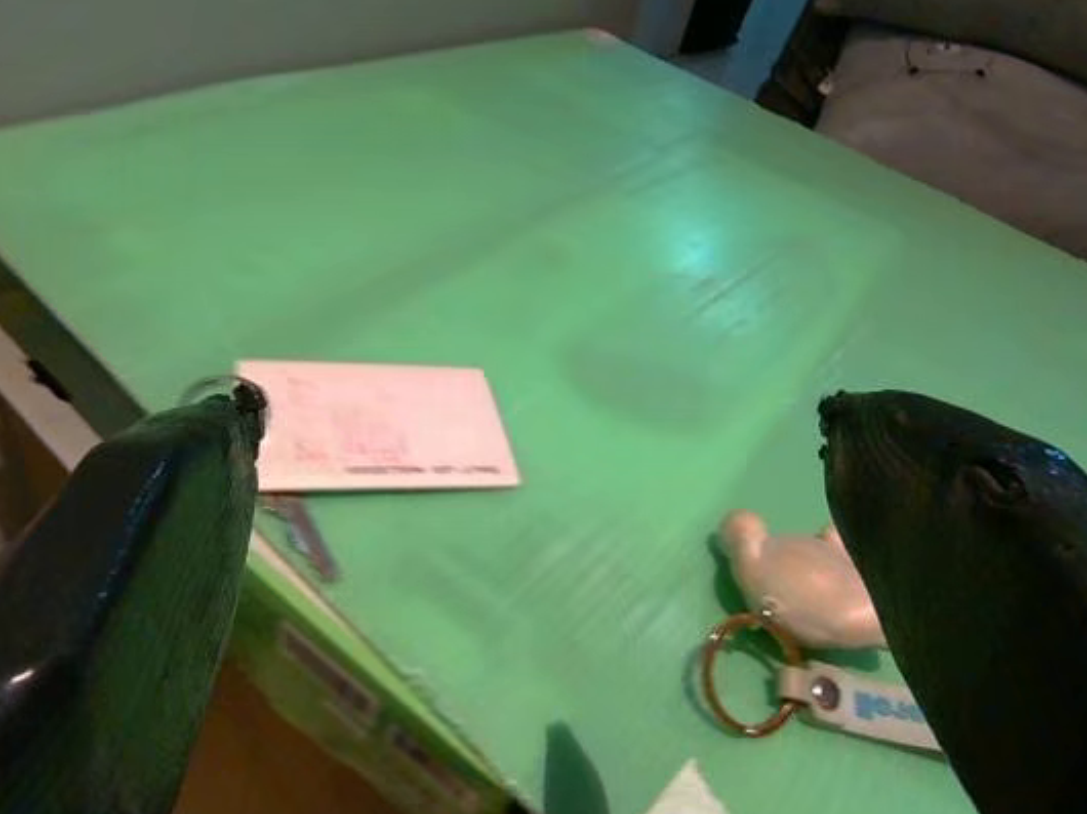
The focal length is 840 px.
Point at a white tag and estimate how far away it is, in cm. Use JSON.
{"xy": [846, 702], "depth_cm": 21.7}
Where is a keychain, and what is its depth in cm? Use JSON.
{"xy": [804, 591], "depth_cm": 21.9}
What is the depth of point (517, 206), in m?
0.406
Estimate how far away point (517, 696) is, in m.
0.208
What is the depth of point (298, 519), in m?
0.235
